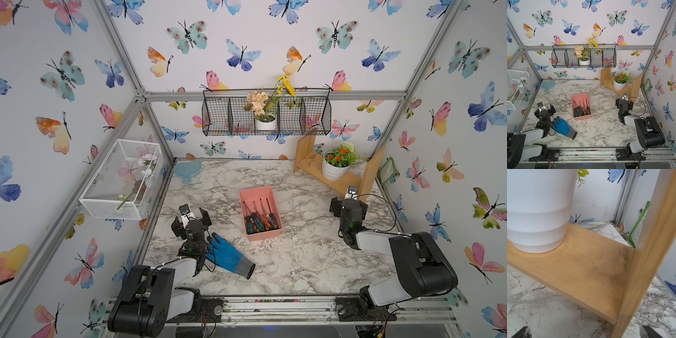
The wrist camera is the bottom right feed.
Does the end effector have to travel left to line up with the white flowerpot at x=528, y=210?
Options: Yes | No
Yes
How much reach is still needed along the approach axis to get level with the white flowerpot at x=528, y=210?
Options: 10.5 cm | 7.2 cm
7.2 cm
